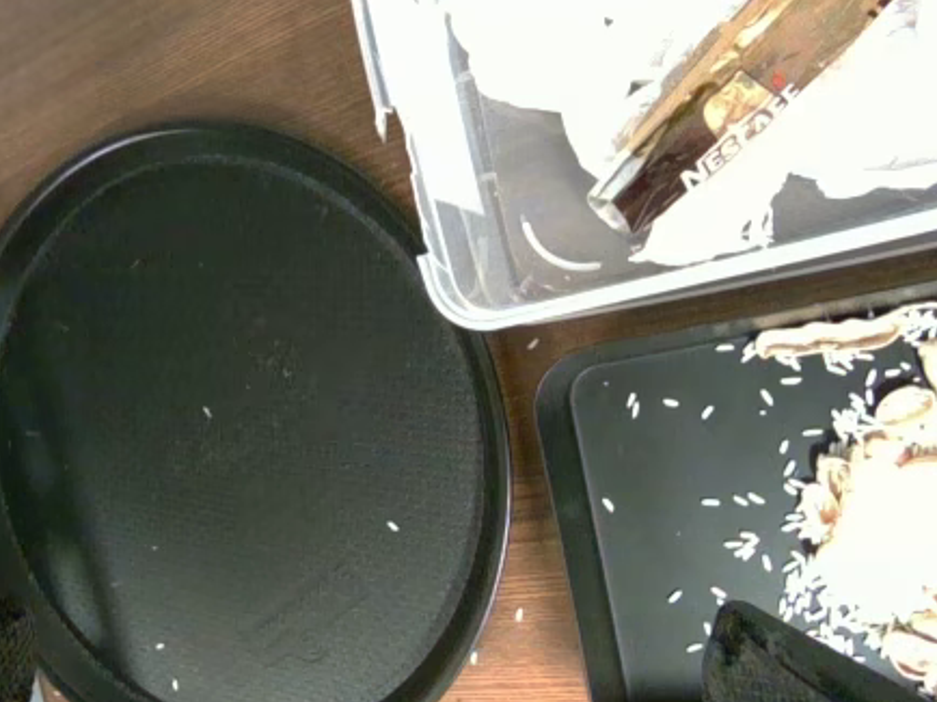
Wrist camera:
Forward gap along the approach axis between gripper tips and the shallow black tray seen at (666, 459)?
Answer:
about 18.8 centimeters
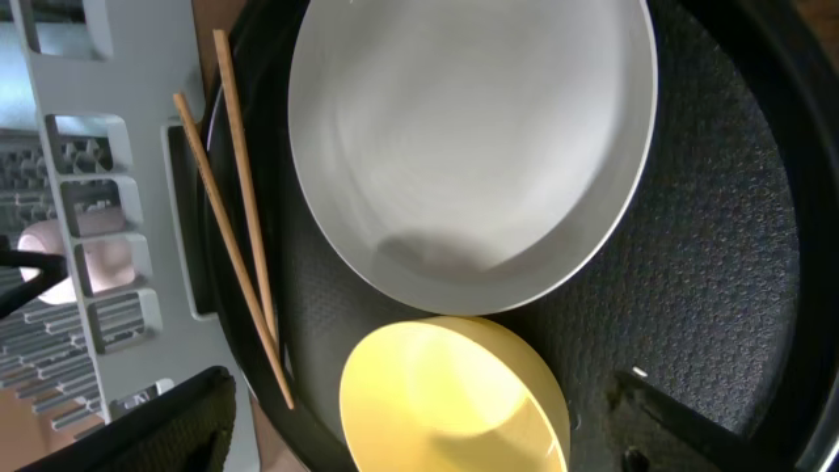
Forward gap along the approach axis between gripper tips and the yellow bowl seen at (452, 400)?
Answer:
about 10.7 centimeters
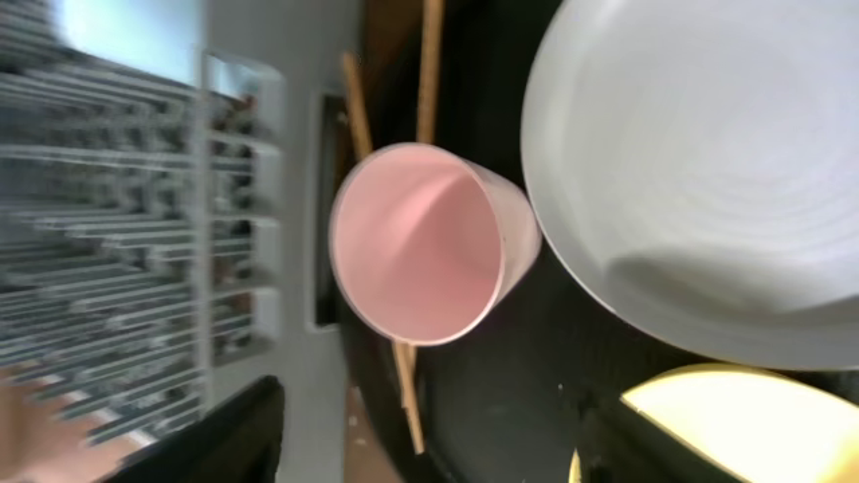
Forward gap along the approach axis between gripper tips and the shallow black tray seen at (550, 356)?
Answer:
about 11.1 centimeters
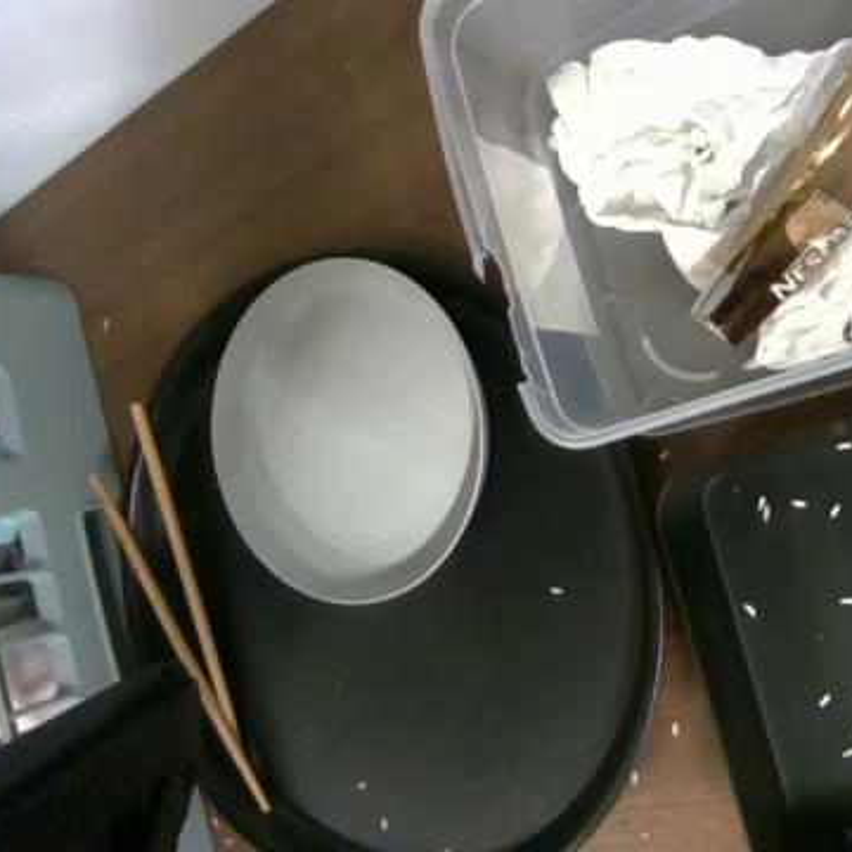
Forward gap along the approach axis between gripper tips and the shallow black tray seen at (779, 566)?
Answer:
about 20.8 centimeters
